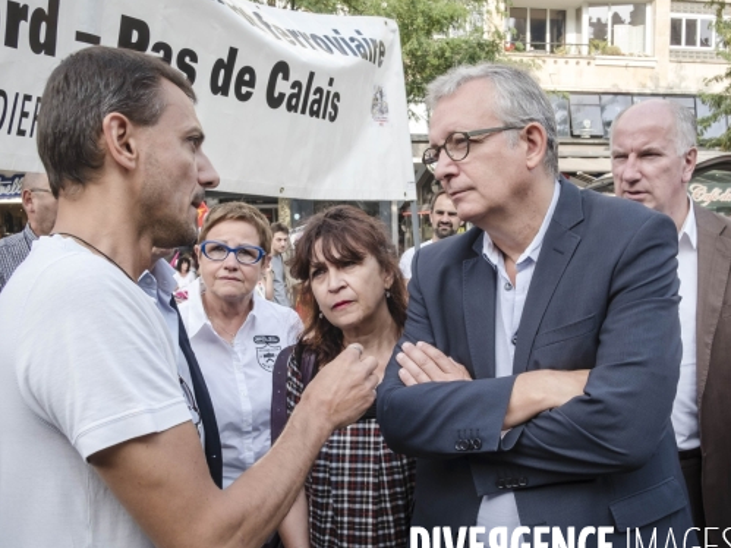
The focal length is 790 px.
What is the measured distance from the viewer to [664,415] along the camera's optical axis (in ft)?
6.42

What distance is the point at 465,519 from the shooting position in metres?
1.97

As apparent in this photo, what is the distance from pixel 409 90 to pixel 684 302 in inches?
561

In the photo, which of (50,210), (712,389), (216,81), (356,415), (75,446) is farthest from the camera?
(50,210)

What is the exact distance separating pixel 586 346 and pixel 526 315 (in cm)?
17

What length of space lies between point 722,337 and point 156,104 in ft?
6.86

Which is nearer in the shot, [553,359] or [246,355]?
[553,359]

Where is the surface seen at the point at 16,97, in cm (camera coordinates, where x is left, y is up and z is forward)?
(118, 60, 266)

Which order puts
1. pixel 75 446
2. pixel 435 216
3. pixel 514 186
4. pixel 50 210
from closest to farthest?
pixel 75 446 → pixel 514 186 → pixel 50 210 → pixel 435 216

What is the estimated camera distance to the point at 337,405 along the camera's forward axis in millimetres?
1754

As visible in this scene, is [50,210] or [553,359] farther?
[50,210]

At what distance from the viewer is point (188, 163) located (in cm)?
165

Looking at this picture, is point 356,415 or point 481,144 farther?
point 481,144

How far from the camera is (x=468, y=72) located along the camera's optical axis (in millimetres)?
2229

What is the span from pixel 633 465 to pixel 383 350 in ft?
3.85

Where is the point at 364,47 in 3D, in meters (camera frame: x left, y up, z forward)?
(0.01, 1.18, 4.12)

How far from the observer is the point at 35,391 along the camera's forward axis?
136 centimetres

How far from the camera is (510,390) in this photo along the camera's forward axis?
6.41 feet

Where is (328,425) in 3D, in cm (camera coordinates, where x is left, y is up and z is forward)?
(8, -33, 172)

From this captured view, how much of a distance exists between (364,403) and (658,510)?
0.77 m

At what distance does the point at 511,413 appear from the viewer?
1942 mm

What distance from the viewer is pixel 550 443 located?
6.19ft

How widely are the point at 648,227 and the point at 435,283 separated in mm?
595
